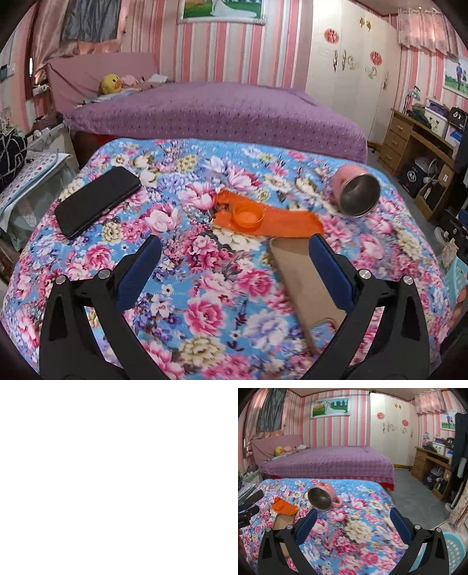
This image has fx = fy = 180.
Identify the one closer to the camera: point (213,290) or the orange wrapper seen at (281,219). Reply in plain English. Should be point (213,290).
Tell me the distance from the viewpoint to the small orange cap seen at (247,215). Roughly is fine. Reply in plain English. Depth: 23 centimeters.
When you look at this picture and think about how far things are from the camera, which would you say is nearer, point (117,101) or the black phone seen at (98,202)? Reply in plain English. I'd say the black phone seen at (98,202).
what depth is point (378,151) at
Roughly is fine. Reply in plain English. The camera is 208 centimeters from point (378,151).
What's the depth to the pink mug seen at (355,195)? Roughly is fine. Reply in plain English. That's 26 centimeters.
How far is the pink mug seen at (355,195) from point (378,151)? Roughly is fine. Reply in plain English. I'd say 278 centimeters.
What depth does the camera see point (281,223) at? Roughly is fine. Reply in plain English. I'd estimate 22 centimeters.
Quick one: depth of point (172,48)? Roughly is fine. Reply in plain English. Close to 210 centimeters.
